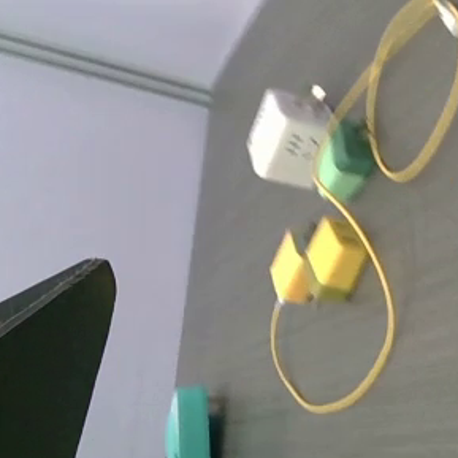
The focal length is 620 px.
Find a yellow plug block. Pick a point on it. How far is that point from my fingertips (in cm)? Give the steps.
Where the fingertips would meet: at (288, 277), depth ≈ 14.9 cm
Yellow plug block: at (335, 254), depth ≈ 41.1 cm
Forward = object depth − fingertip depth = 41.1 − 14.9 = 26.2 cm
Right of the fingertips ≈ 2.6 cm
Down from the fingertips ≈ 1.6 cm
Straight-line distance = √(forward² + right² + down²) = √(26.2² + 2.6² + 1.6²) = 26.4 cm
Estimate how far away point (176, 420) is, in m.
0.613
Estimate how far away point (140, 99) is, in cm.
102.7
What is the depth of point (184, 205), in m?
0.996
